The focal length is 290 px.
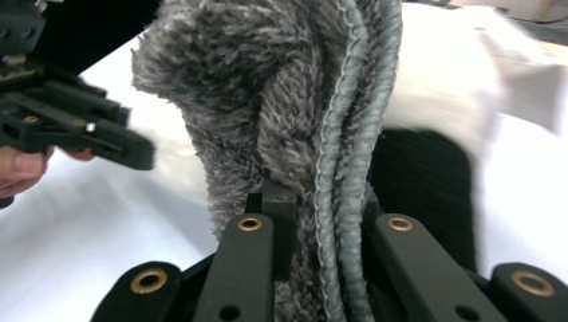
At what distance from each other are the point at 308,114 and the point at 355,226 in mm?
32

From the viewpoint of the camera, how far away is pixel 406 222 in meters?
0.073

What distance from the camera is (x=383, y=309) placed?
6.3 centimetres

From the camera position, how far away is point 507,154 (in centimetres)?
22.3

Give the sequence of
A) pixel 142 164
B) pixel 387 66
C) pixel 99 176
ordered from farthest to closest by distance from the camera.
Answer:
1. pixel 99 176
2. pixel 142 164
3. pixel 387 66

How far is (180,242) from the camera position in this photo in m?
0.243

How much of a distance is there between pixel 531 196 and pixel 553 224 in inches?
0.84

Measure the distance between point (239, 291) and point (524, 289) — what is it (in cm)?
5.1

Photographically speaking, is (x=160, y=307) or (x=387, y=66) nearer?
(x=160, y=307)

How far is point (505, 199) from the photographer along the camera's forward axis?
20.5cm

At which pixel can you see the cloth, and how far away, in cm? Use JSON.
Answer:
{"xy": [281, 121], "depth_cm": 8.3}

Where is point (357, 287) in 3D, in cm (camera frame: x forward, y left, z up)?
(7.1, -1.8, -3.1)

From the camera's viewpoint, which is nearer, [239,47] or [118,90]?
[239,47]

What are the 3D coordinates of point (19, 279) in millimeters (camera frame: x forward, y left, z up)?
(257, 234, -105)

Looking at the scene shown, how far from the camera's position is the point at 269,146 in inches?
3.38

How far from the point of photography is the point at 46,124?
0.548 ft

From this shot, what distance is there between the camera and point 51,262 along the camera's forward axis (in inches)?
10.24

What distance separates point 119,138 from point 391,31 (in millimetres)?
169
